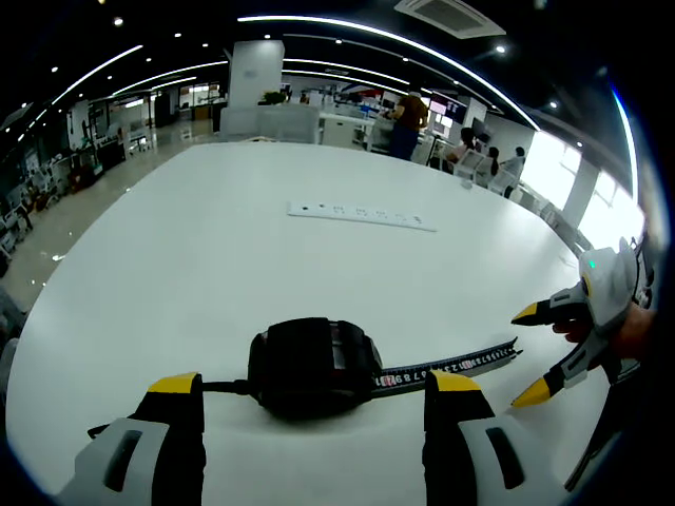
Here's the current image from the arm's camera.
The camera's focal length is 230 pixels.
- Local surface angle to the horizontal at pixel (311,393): 88°
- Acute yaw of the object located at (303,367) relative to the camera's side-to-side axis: 6°
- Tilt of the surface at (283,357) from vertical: 58°
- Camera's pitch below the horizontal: 38°
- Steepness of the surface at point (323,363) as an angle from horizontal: 10°
